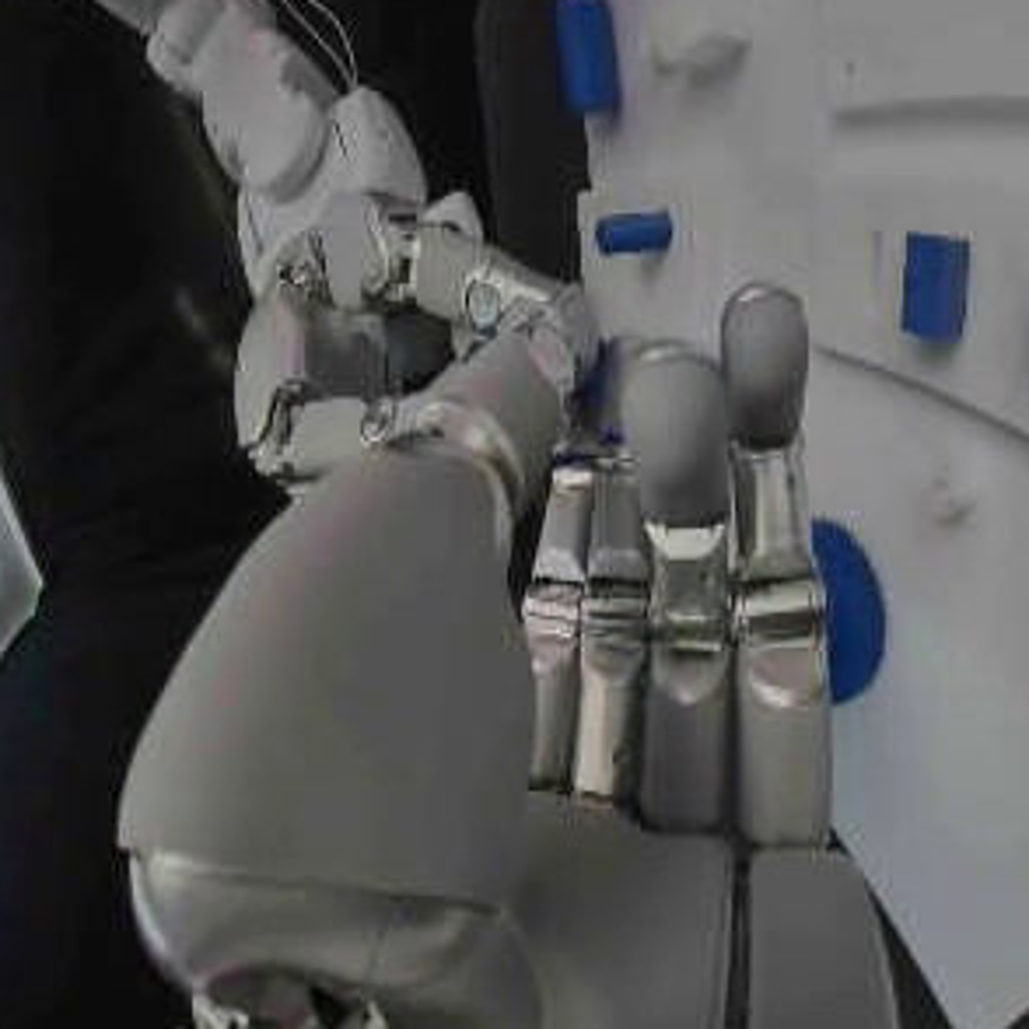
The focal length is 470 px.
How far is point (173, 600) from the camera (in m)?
1.30
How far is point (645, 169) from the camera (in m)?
0.24
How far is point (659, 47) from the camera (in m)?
0.17
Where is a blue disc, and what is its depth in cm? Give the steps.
Pixel: (845, 610)
Opposite edges: (842, 526), (864, 690)
Size in pixels = √((864 - 842)² + (690 - 526)²) = 165 px
Physical size ≈ 5.0 cm
Depth = focal length · physical size / size in pixels = 470 · 5.0 / 165 = 14.2 cm
